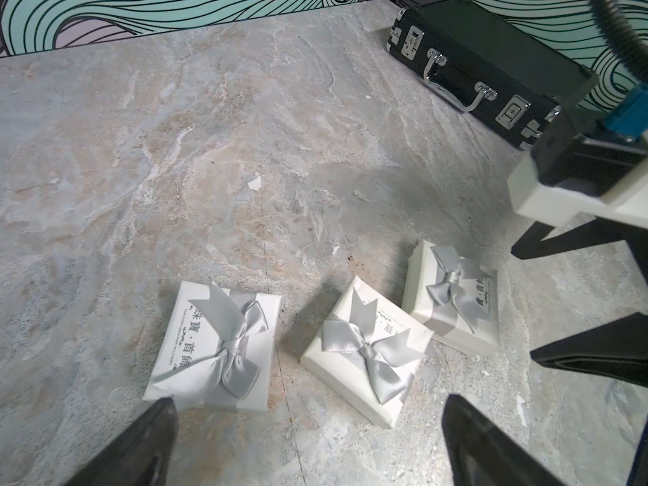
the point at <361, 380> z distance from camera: 18.6 cm
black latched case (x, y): <475, 64>
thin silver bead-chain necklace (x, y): Not in the image
